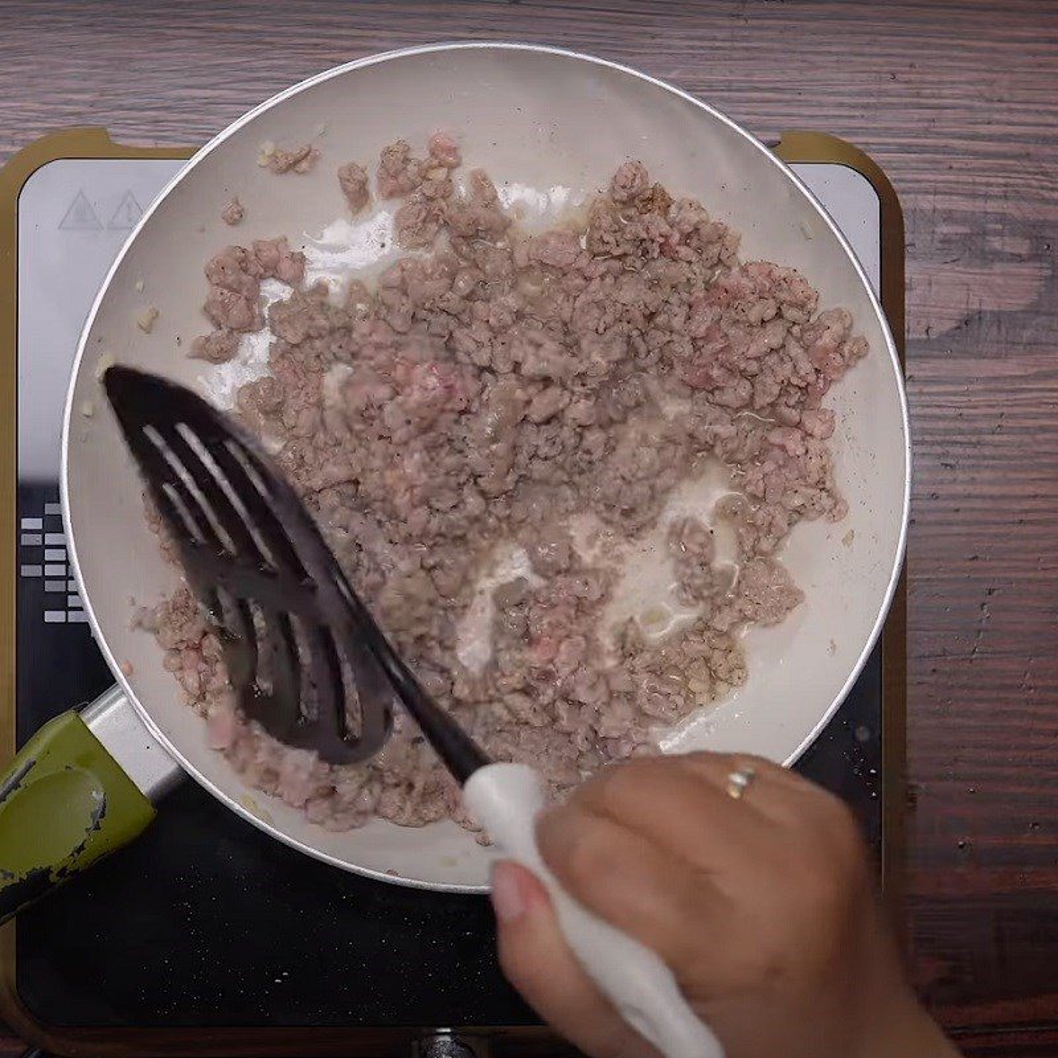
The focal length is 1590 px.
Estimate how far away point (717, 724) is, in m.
0.554
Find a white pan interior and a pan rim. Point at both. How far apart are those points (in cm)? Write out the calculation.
White pan interior: at (541, 164), depth ≈ 55.3 cm
Pan rim: at (404, 54), depth ≈ 51.4 cm
Offset across the image ≈ 5.2 cm
Depth offset = 55.3 - 51.4 = 3.9 cm
Total distance = sqrt(offset across the image^2 + depth offset^2) = sqrt(5.2^2 + 3.9^2) = 6.5 cm
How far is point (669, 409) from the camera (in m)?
0.557
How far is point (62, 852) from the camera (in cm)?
51.8
